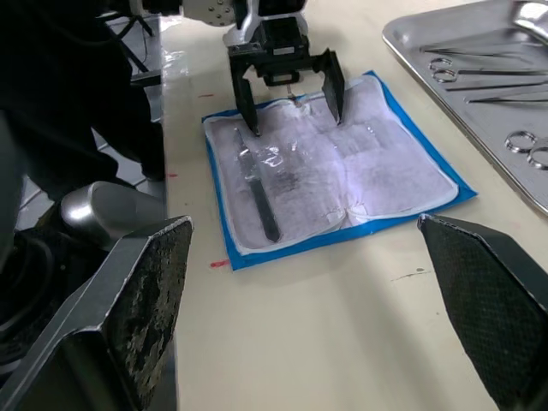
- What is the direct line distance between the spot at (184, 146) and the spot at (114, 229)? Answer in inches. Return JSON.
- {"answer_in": 7.0}
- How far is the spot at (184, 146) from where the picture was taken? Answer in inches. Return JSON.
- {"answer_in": 11.5}
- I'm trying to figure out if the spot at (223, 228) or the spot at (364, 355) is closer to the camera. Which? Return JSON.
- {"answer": "spot at (364, 355)"}
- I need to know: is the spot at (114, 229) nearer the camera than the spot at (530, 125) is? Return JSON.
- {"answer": false}
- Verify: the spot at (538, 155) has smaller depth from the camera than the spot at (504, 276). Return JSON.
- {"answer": false}
